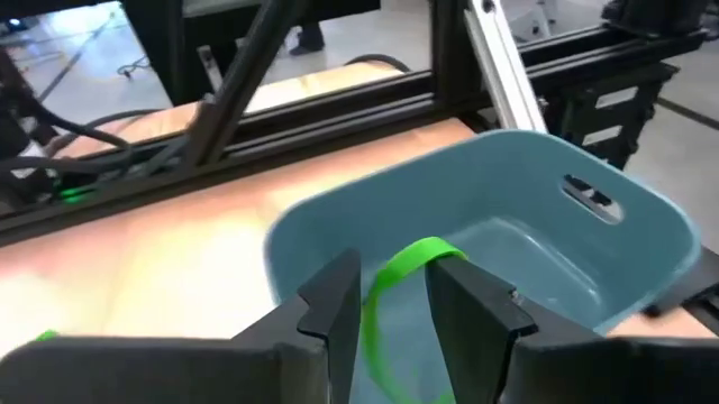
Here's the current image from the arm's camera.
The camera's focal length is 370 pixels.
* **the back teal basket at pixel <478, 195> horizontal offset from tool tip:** Right: 5.5 cm
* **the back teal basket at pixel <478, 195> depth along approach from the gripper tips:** 10.0 cm
